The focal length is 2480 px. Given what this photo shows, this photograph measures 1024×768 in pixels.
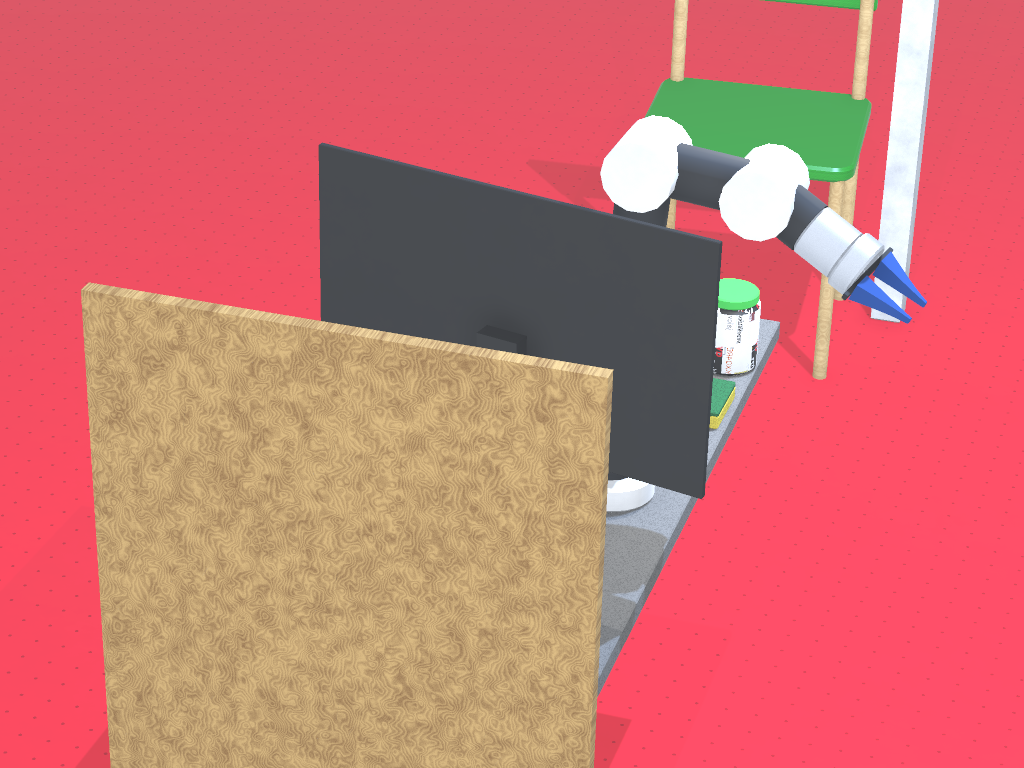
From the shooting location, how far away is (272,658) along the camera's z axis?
287.7cm

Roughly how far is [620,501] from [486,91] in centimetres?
337.7

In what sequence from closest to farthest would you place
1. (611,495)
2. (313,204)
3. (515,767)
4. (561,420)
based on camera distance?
(561,420) < (515,767) < (611,495) < (313,204)

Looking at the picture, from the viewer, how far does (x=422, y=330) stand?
3039mm

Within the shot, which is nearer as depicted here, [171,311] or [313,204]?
[171,311]

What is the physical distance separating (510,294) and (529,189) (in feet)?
9.51

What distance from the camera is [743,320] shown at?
3.45 meters

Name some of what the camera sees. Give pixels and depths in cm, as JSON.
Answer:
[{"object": "monitor", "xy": [533, 293], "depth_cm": 293.2}]

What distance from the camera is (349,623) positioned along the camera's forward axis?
2820mm

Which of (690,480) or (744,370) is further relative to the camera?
(744,370)

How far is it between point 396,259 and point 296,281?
2.36 meters

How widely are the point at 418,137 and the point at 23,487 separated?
186.7 cm

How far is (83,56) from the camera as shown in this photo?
6.54m

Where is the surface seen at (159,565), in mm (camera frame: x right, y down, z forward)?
(-408, 210, 2868)

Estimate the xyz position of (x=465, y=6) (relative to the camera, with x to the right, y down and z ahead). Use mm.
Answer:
(-131, -1061, 6969)

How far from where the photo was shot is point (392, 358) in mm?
2645

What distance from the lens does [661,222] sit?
298.6 cm

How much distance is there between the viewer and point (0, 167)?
5866mm
